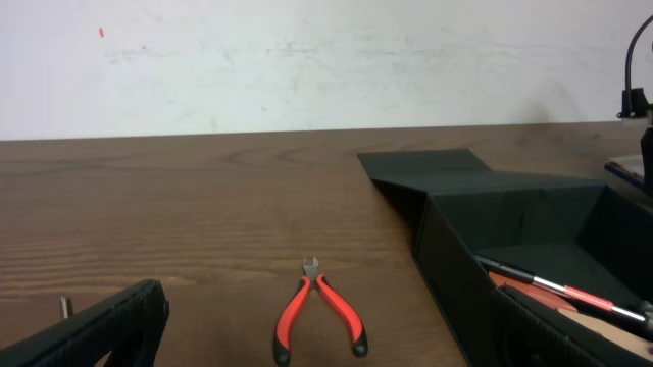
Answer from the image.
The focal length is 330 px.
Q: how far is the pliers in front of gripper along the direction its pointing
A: I'd say 0.172 meters.
